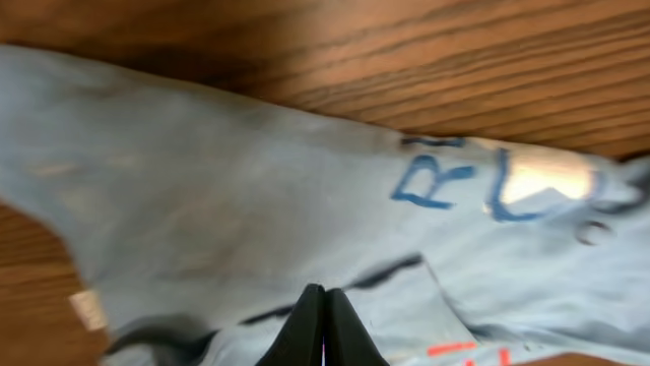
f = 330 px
Please compute the straight-line distance between the point at (264, 138) and the point at (420, 159). Give it in inches. Tell me briefly. About 2.9 inches, straight-line.
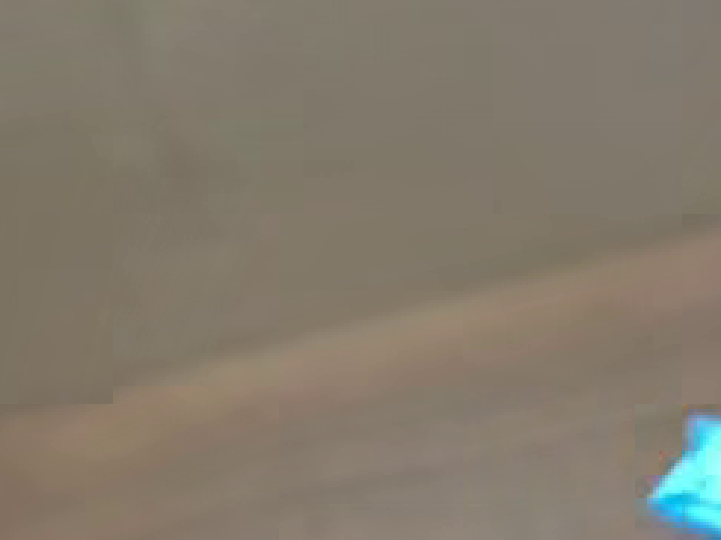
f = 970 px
Please compute the straight-line distance between the point at (600, 496) and the point at (351, 277). Give it in inches. Tell me briefly. About 10.1 inches, straight-line.
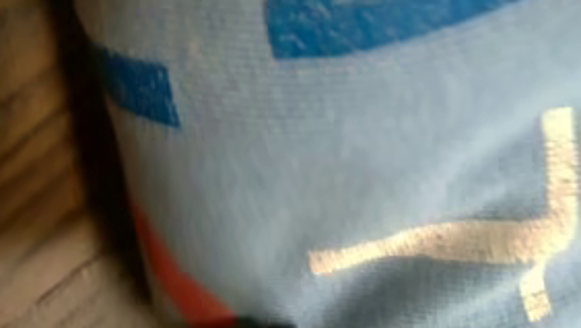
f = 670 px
Please compute the straight-line distance between the point at (9, 108) and the point at (456, 324). Give it in inches. Tell me briefly. About 2.9 inches, straight-line.
